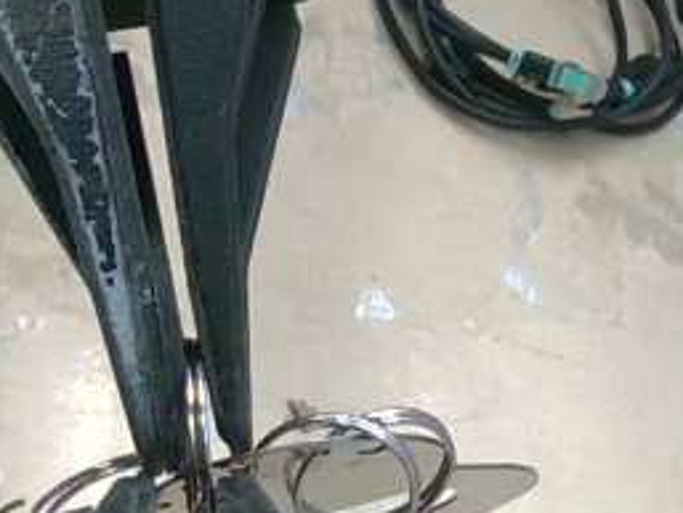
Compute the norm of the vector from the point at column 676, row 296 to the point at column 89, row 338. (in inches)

10.6 inches

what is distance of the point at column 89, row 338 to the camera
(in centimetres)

46.1 centimetres

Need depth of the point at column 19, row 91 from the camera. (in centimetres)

13.1 centimetres

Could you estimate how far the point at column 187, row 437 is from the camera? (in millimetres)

144 millimetres

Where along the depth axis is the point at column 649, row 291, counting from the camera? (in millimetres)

546 millimetres

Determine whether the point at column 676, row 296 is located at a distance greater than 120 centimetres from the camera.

nope

